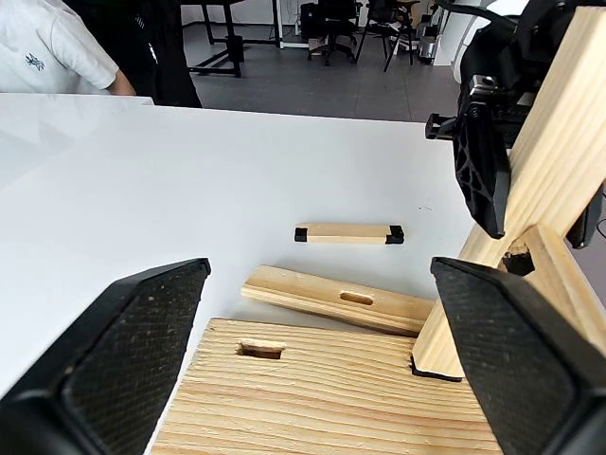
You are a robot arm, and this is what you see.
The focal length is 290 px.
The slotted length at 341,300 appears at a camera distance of 26.7 centimeters.
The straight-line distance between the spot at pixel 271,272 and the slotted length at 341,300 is 7.6 centimeters.
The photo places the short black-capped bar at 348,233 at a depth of 33.8 centimeters.
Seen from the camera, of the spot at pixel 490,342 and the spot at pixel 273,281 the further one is the spot at pixel 273,281.
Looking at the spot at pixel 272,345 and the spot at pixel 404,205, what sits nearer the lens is the spot at pixel 272,345.
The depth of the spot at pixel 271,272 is 29.1 centimeters.
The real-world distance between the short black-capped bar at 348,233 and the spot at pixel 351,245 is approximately 1.4 centimeters.
